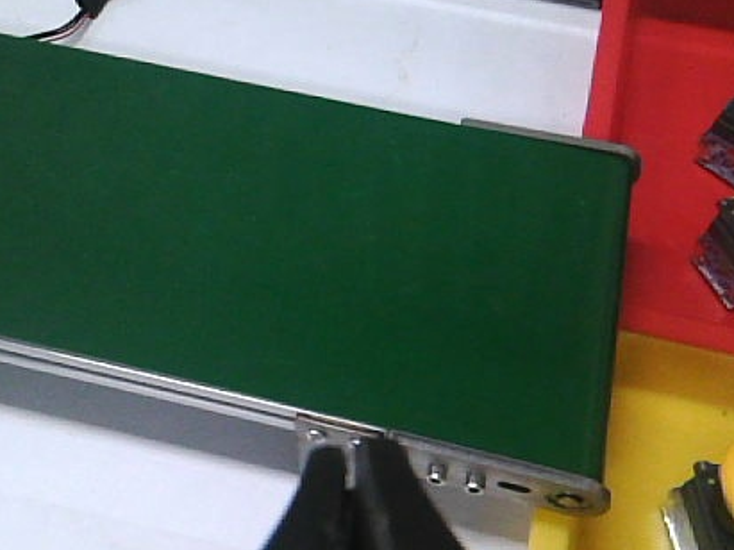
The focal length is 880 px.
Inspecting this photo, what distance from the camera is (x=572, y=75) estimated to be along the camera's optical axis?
50.4cm

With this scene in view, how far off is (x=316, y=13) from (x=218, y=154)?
0.187 m

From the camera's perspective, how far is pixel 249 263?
1.140 ft

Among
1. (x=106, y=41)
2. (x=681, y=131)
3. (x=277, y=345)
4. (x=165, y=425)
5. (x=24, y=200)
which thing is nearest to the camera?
(x=277, y=345)

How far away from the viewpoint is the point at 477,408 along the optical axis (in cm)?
31.8

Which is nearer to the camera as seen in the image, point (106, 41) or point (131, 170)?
point (131, 170)

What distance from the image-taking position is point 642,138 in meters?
0.474

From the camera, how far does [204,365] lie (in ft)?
1.061

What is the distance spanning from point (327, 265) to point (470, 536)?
0.415 feet

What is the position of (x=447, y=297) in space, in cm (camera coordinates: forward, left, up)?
(34.2, -3.1, -0.9)

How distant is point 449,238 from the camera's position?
0.357m

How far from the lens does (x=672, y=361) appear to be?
0.383 m

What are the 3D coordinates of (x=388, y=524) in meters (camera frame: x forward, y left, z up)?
(0.090, -0.002, -0.025)

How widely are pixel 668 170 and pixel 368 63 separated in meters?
0.175

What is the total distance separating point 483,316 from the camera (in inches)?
13.32

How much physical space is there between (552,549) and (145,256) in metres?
0.192

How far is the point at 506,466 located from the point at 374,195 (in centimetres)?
12.5

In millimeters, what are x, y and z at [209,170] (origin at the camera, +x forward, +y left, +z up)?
(371, 67, 44)

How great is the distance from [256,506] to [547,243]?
162 mm

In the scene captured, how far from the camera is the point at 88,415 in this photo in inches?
15.27

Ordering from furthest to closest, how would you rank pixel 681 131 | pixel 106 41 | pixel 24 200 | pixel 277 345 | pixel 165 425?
pixel 106 41
pixel 681 131
pixel 165 425
pixel 24 200
pixel 277 345

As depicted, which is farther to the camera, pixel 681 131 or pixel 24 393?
pixel 681 131

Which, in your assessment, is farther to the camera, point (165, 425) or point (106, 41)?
point (106, 41)
